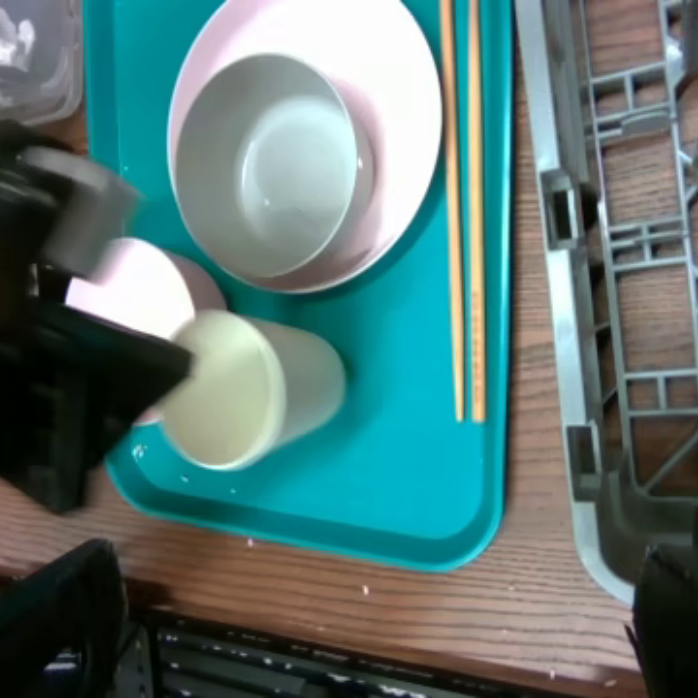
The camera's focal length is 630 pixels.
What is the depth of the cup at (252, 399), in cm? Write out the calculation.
Actual span ~ 7.2 cm
Edges: (237, 468), (269, 322)
Apparent span = sqrt((269 - 237)**2 + (468 - 322)**2) = 149 px
Distance = focal length * actual span / apparent span = 630 * 7.2 / 149 = 30.4 cm
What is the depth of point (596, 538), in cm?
23.5
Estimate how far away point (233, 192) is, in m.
0.392
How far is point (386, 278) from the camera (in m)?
0.370
